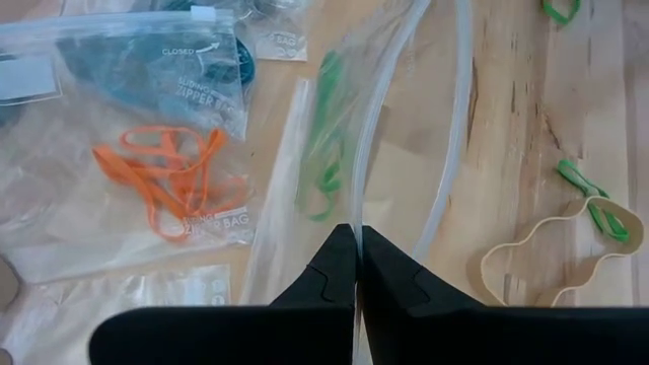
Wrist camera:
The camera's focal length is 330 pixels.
Operator: Nearer to camera: pixel 583,82, or pixel 129,171? Tell me briefly.
Robot: That's pixel 129,171.
Operator: Nearer to camera: pixel 412,75, or pixel 163,97? Tell me briefly.
Robot: That's pixel 163,97.
Operator: Nearer to camera: pixel 494,269, or pixel 544,105? Tell me briefly.
Robot: That's pixel 494,269.
Operator: From the camera, how far is pixel 338,217? Tell me briefly.
Robot: About 22.9 cm.
Operator: If I drew a straight line from pixel 412,75 to pixel 583,82, how long would it be? Tell me briefly.
Robot: 19.0 cm
Operator: dist pixel 494,269 to pixel 544,105? Tell me briefly.
Robot: That's roughly 17.4 cm.
